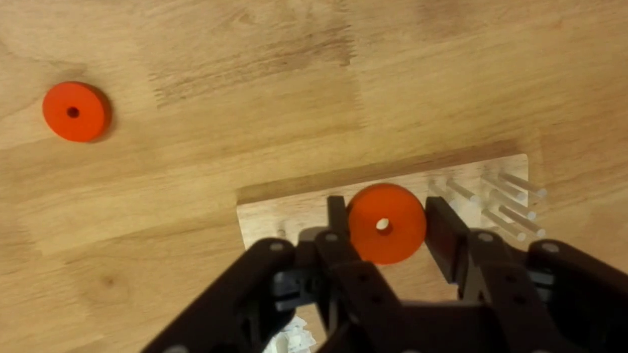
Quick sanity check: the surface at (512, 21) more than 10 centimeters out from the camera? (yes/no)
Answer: yes
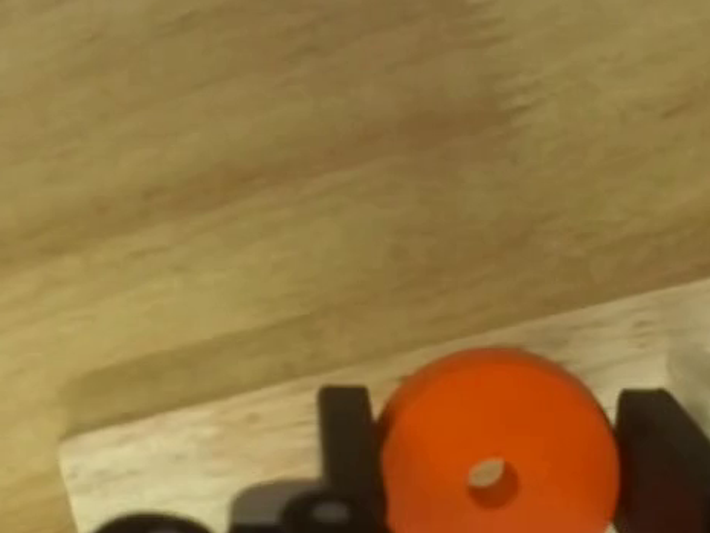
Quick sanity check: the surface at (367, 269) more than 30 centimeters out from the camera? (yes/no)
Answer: no
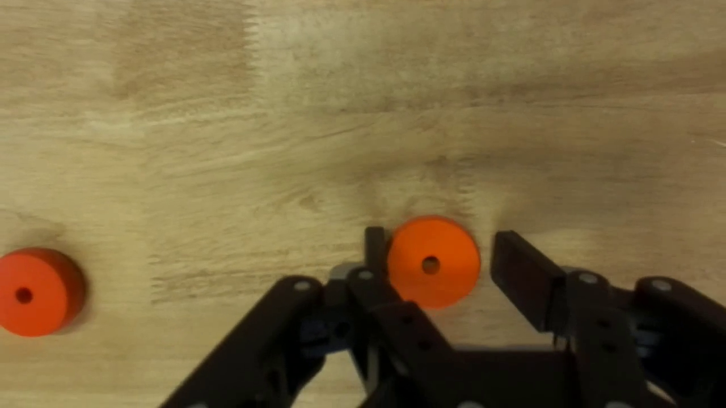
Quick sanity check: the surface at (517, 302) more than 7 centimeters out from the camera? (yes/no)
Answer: yes
